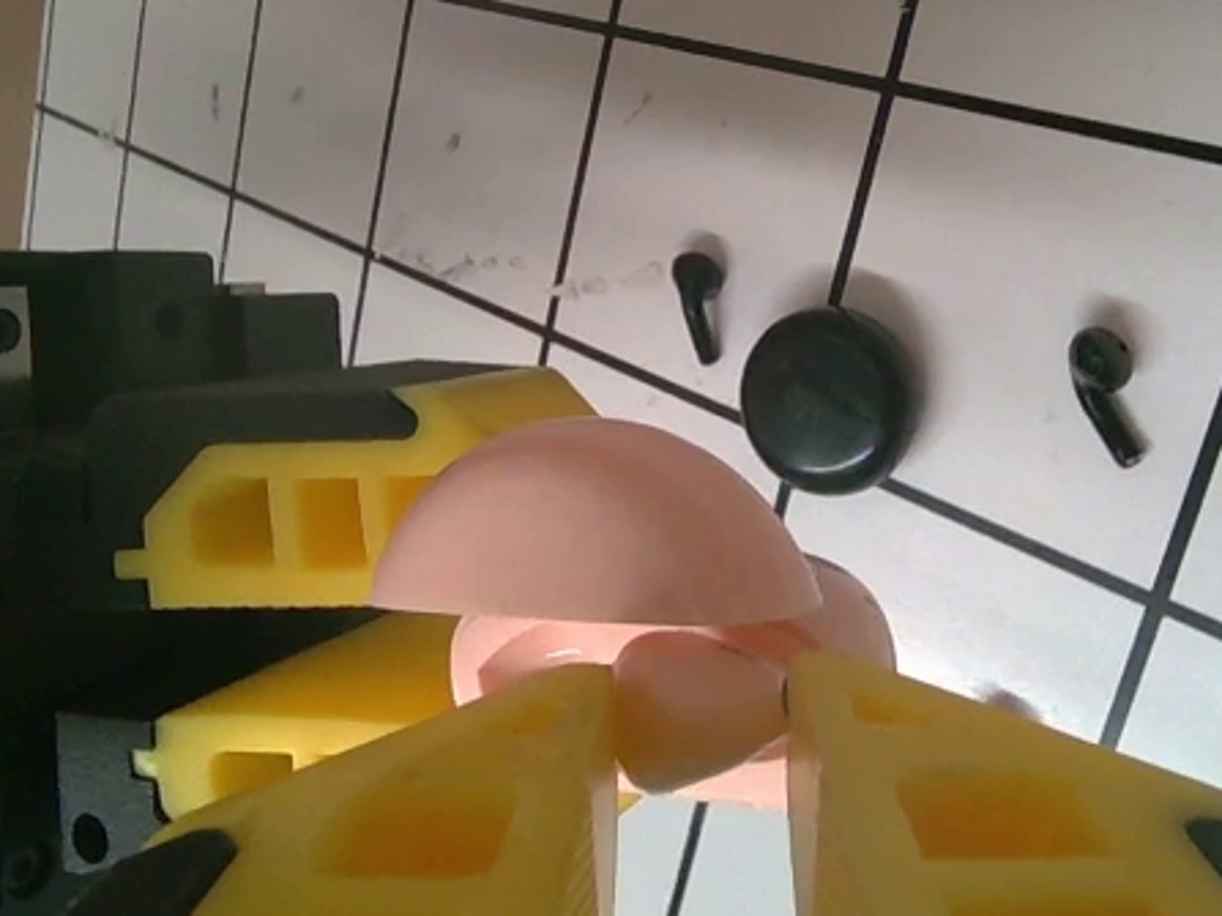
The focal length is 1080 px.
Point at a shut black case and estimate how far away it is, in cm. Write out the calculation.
Location: (829, 395)
Edges: (828, 307), (828, 496)
Apparent size = 496 - 307 = 189 px
Real size ~ 4.9 cm
Distance from the camera = focal length * real size / apparent size = 1080 * 4.9 / 189 = 28.0 cm
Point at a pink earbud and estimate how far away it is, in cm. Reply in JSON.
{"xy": [712, 704], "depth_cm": 9.1}
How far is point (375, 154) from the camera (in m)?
0.412
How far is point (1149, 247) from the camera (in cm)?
24.4
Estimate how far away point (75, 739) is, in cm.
13.1
